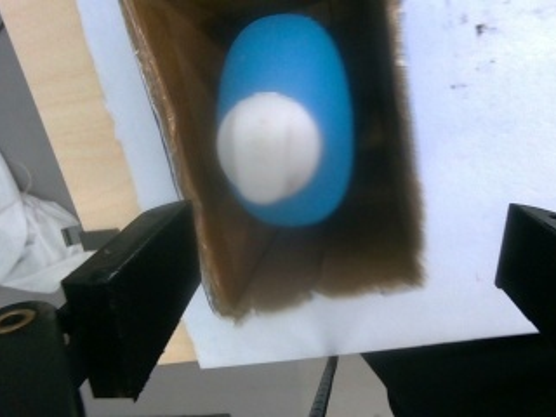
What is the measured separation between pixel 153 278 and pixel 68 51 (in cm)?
33.1

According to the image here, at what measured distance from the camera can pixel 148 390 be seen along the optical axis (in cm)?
126.5

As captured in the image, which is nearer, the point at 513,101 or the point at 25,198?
the point at 513,101

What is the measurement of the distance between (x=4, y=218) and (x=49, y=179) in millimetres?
148

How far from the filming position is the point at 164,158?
1.107 feet

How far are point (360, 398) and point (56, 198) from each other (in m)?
1.057

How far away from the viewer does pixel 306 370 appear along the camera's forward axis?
43.68 inches

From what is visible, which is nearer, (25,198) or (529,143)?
(529,143)

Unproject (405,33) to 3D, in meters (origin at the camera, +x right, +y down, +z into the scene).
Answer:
(0.095, -0.129, 0.270)

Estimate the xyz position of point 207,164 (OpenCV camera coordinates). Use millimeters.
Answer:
(-33, -21, 180)

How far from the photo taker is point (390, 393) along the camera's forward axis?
54.1 centimetres

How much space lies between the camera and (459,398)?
1.565 ft

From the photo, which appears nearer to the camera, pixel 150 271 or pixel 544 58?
pixel 150 271

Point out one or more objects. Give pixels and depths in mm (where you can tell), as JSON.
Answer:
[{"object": "white cap", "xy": [268, 148]}, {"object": "blue bottle", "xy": [291, 122], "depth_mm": 124}]

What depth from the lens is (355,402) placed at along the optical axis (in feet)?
3.616

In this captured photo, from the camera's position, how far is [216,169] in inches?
7.34

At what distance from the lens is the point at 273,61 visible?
13.6 cm
